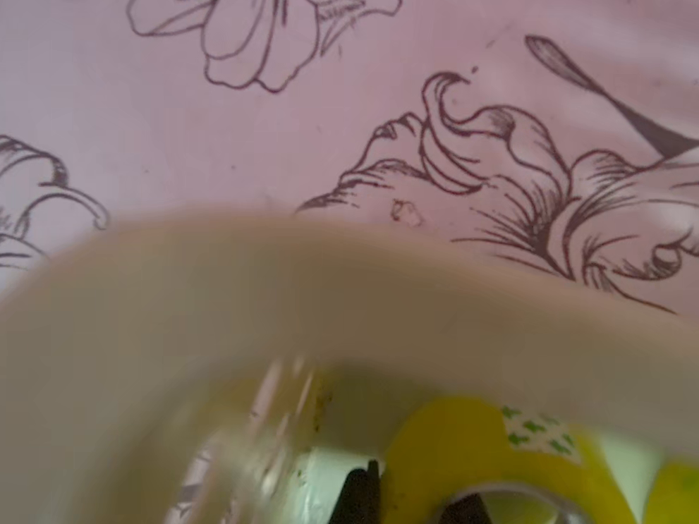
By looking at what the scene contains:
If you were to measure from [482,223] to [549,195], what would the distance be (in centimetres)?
1.5

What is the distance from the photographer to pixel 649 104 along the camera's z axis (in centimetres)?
9.0

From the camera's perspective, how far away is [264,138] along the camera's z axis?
0.101 metres

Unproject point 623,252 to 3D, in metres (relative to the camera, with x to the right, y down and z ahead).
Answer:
(0.060, -0.002, 0.096)

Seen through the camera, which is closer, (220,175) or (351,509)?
(351,509)

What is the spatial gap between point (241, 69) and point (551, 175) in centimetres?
6.8

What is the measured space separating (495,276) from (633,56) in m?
0.052

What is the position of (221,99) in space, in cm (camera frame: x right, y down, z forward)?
(-2.6, -3.2, 10.1)

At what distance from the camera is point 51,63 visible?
0.341 ft

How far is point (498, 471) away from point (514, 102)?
0.068 metres

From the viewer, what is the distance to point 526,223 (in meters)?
0.098

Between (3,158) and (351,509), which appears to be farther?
(3,158)

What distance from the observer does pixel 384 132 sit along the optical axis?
9.8 centimetres

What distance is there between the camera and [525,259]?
3.90 inches

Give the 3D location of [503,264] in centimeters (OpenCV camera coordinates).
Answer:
(3.4, 0.0, 10.0)

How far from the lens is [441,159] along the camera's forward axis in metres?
0.098

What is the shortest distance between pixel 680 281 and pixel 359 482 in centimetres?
7.8

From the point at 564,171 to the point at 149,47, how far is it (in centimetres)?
8.9

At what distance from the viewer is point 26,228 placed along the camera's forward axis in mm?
111

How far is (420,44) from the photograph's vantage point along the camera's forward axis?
9.4 centimetres
